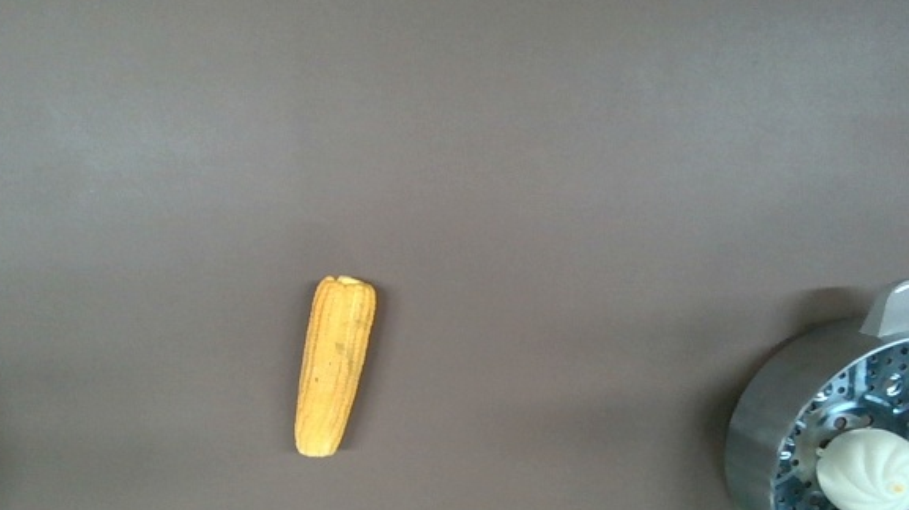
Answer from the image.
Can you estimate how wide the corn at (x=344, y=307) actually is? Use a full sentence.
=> Width-wise, the corn at (x=344, y=307) comes in at 4.8 cm.
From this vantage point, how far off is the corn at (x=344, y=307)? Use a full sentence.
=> From the look of it, the corn at (x=344, y=307) is 48.9 cm from the camera.
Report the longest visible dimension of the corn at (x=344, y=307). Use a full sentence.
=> Lengthwise, the corn at (x=344, y=307) comes in at around 15.4 cm.
